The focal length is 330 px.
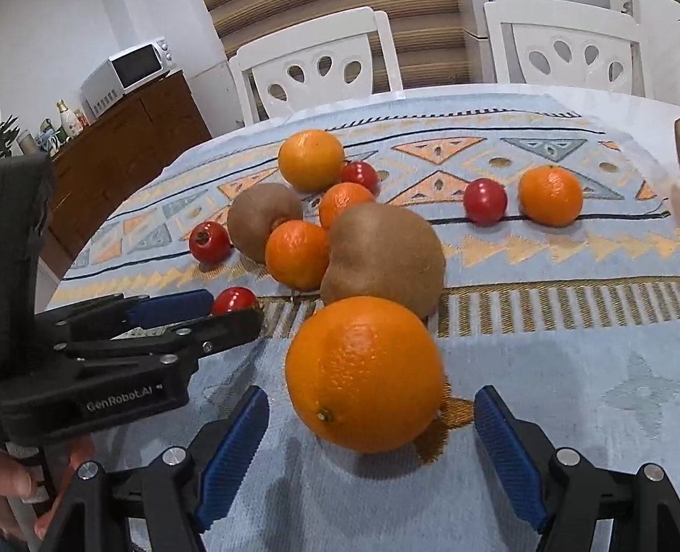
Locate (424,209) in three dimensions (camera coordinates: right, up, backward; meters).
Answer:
(0.057, 0.047, -0.219)

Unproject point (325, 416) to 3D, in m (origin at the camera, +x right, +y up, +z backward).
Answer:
(-0.005, -0.042, -0.093)

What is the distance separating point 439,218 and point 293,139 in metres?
0.142

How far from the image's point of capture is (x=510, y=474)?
0.069 meters

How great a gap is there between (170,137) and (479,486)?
1.836 m

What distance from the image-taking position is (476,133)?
0.871 feet

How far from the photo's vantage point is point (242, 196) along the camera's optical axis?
8.72 inches

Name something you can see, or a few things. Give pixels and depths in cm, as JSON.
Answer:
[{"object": "big orange", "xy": [364, 373], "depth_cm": 9.3}]

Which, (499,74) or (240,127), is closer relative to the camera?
(499,74)

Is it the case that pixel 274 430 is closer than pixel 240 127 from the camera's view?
Yes

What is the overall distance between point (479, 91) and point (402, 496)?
0.507 m

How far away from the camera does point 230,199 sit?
320mm

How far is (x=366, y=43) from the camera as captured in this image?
0.555 metres

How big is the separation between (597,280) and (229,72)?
80.89 inches

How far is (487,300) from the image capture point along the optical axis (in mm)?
155

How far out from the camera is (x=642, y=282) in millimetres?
125

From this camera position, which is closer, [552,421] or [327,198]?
[552,421]

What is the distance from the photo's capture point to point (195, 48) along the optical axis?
1.465m
